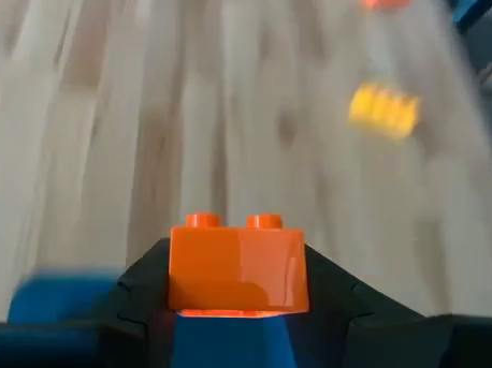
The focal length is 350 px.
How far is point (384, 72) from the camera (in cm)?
42.1
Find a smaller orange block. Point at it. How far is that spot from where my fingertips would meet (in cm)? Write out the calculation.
Where the fingertips would meet: at (228, 257), depth ≈ 11.0 cm
Smaller orange block: at (239, 266), depth ≈ 8.1 cm
Forward = object depth - fingertip depth = 8.1 - 11.0 = -2.9 cm
Right of the fingertips ≈ 0.0 cm
Down from the fingertips ≈ -0.3 cm
Straight-line distance = sqrt(forward^2 + right^2 + down^2) = sqrt((-2.9)^2 + 0.0^2 + (-0.3)^2) = 2.9 cm
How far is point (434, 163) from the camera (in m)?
0.374
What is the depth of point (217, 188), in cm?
32.5
